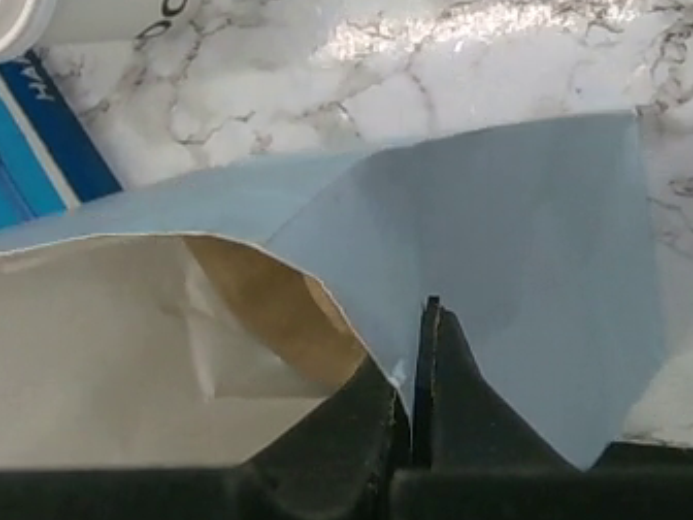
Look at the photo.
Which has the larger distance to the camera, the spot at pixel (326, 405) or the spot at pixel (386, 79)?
The spot at pixel (386, 79).
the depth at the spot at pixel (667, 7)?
About 30.5 centimeters.
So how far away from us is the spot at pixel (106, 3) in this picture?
About 36.8 centimeters.
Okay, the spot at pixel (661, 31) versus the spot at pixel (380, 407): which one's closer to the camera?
The spot at pixel (380, 407).
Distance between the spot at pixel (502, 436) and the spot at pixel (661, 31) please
About 27.1 centimeters.
